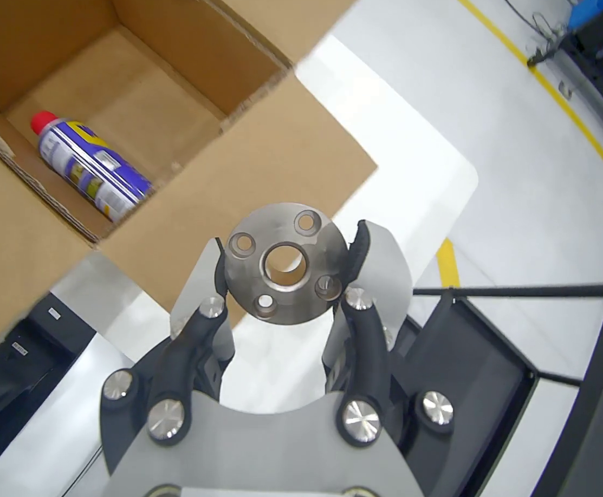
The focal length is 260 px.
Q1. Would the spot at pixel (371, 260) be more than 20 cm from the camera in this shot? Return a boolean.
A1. false

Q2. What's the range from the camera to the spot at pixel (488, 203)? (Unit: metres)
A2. It's roughly 1.378 m from the lens.

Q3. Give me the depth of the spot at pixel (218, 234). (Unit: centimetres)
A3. I'd estimate 20.6 cm.

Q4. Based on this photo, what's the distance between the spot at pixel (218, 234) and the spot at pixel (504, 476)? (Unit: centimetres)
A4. Approximately 182.0 cm.

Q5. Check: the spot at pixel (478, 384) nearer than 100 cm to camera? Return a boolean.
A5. true

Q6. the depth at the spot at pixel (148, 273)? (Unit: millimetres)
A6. Its depth is about 189 mm.

